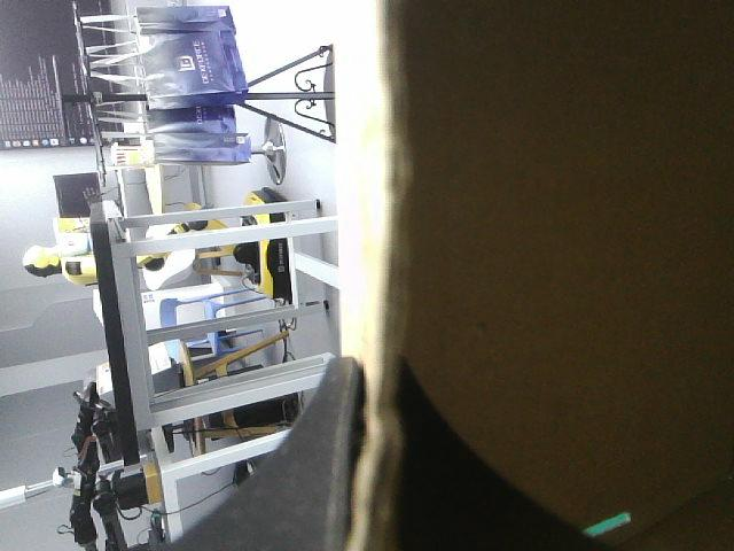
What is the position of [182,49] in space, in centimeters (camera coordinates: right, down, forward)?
(-67.2, -74.2, 214.2)

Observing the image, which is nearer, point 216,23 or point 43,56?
point 216,23

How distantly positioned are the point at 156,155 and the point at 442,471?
7.685 ft

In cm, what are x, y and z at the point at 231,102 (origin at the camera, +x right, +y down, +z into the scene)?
(-52.4, -57.9, 227.1)

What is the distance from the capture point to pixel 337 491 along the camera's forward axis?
0.070 meters

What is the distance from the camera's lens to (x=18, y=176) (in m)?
4.502

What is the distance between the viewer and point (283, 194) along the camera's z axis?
3.472 meters

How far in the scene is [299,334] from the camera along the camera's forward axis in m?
3.672

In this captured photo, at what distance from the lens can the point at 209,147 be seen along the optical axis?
2.294 m

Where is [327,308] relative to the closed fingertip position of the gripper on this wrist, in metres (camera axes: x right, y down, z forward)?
(-0.198, 0.310, 3.070)

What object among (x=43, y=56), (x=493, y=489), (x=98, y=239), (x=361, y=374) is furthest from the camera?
(x=43, y=56)

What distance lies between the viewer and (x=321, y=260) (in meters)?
2.941

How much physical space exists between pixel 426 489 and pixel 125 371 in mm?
1860

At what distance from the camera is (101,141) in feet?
7.385

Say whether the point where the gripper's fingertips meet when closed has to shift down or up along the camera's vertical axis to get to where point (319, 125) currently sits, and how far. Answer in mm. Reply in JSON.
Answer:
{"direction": "up", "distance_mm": 630}

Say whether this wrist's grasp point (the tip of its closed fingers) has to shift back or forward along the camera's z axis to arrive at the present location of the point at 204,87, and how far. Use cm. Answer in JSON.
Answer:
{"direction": "forward", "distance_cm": 205.8}

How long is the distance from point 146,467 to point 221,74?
1.450 metres

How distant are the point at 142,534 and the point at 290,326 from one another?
1795 millimetres

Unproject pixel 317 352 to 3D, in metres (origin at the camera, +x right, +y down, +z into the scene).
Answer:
(-0.275, 0.641, 3.444)

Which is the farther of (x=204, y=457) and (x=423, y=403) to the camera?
(x=204, y=457)

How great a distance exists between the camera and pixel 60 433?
4.394 metres

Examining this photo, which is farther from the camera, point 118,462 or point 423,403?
point 118,462

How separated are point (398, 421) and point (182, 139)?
7.660 feet

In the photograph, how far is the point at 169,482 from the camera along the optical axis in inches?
75.20

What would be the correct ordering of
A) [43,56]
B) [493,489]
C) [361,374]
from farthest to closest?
[43,56]
[361,374]
[493,489]

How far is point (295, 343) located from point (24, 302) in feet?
8.322

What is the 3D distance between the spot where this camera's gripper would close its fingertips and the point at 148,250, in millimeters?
1822
